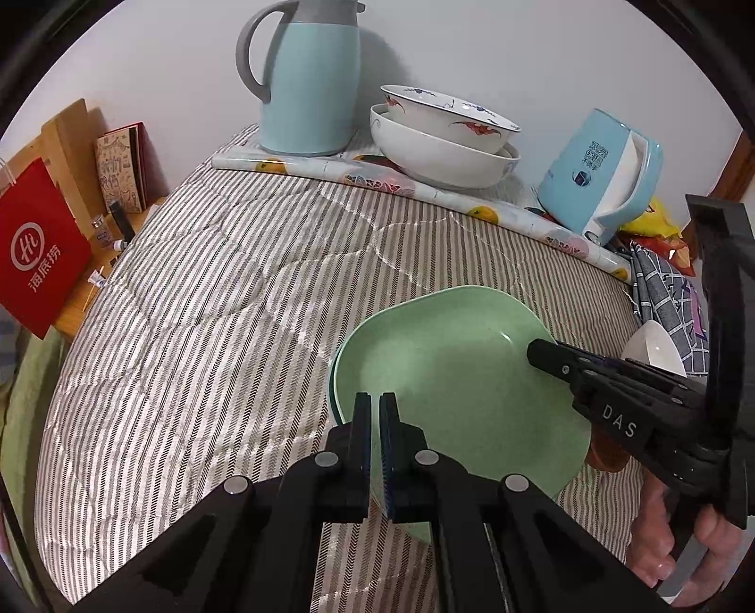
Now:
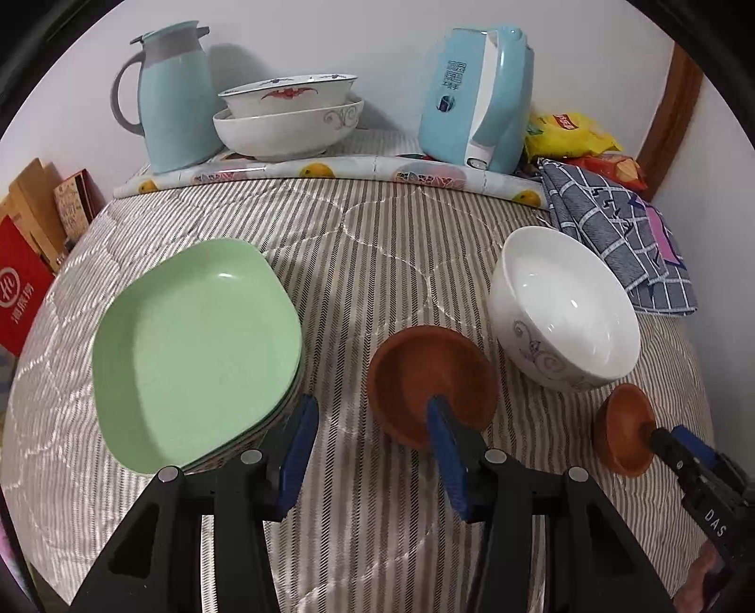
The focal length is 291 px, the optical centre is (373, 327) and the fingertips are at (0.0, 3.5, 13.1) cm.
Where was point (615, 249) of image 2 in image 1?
[676, 332]
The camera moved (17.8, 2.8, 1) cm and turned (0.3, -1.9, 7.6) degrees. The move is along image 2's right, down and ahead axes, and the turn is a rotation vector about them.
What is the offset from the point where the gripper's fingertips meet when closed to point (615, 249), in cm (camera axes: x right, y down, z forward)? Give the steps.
In image 1: (676, 332)
Lens distortion: too large to triangulate
Depth ≈ 20.0 cm
Right of the camera ≈ 23.5 cm
Down from the camera ≈ -7.6 cm
From the fingertips = (right, down, depth) − fingertips = (23.5, -7.6, 20.0) − (0.0, 3.5, 13.1) = (23.5, -11.1, 6.9) cm
Is that point where the fingertips would close? no
